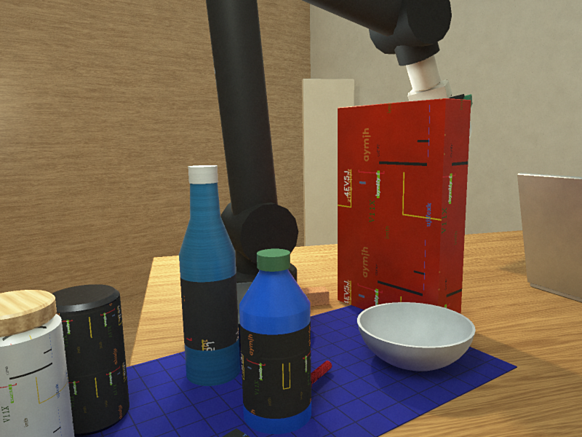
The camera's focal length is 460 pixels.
Depth comparison between the surface at [323, 392] and the bowl at [415, 332]: which is farther?
=> The bowl at [415, 332]
How far is the bowl at [415, 332] located from the can at [94, 356] (cm)?
=> 38 centimetres
Estimate the distance from the camera to the can at [94, 356]. I need it in cm.
=> 40 centimetres
From where the camera sits, does the surface at [153, 317] lie nearer than the surface at [104, 373]? (yes/no)
=> No
Which sits in front relative to the camera, the bottle at [276, 348] or the surface at [441, 123]?
=> The bottle at [276, 348]
